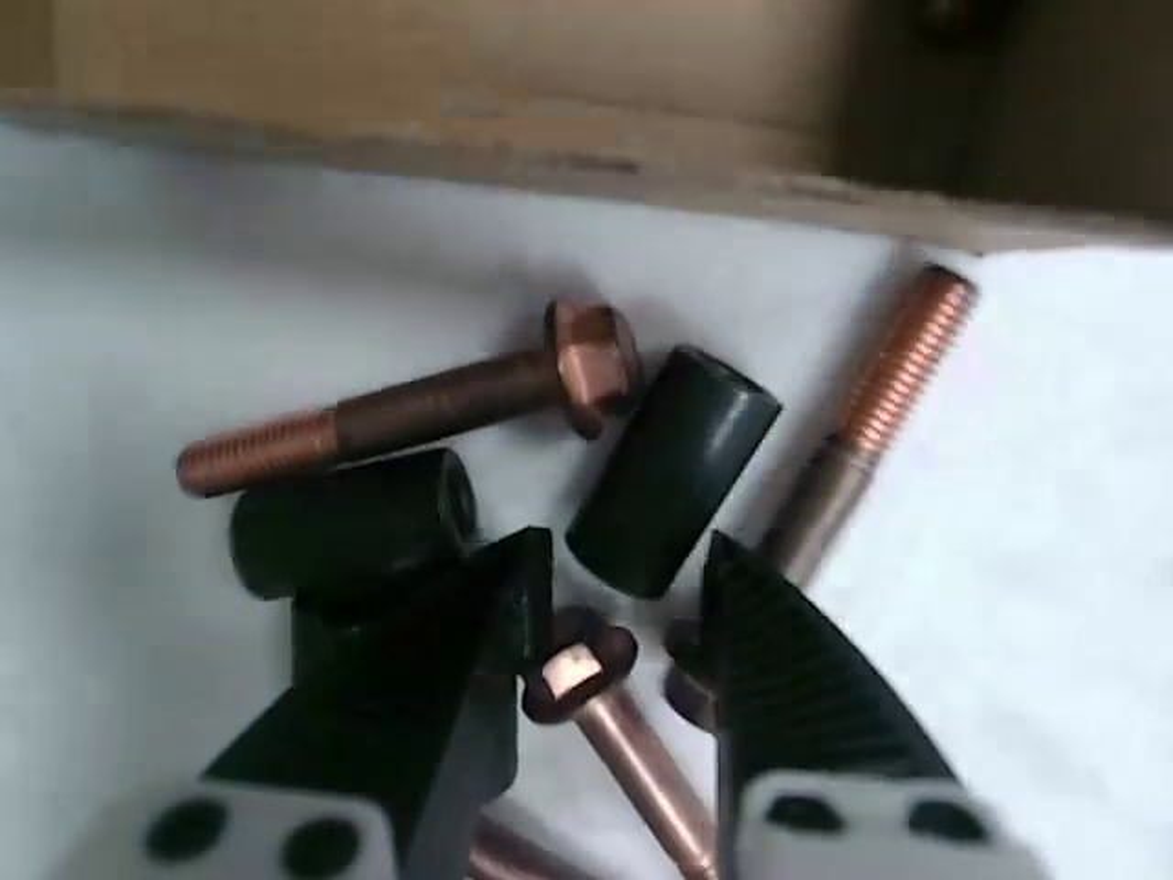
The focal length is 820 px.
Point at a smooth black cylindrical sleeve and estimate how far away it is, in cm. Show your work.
Position in the image: (669, 468)
Opposite edges: (599, 580), (734, 368)
Size in pixels = √((734 - 599)² + (580 - 368)²) = 251 px
Real size ≈ 3.9 cm
Distance from the camera = focal length · real size / size in pixels = 820 · 3.9 / 251 = 12.7 cm
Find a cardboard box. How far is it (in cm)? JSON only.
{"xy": [442, 76], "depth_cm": 12.6}
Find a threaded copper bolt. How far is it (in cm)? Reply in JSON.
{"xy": [583, 673], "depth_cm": 13.1}
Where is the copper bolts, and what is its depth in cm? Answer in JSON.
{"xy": [394, 413], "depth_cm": 13.4}
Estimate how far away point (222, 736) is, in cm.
15.9
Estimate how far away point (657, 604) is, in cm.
14.4
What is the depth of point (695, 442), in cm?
12.1
